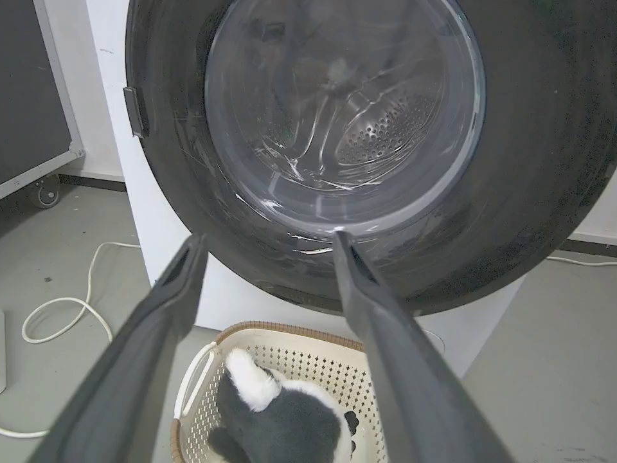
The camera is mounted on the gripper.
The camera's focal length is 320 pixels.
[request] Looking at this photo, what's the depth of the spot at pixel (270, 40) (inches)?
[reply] 14.2in
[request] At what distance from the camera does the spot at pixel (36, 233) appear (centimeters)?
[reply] 90.7cm
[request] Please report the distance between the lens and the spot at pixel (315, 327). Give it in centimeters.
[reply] 57.2cm
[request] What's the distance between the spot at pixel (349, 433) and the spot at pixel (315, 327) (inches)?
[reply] 7.0in
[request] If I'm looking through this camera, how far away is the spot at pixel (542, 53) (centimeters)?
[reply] 29.0cm
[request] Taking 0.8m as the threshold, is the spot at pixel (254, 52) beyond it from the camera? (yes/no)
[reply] no
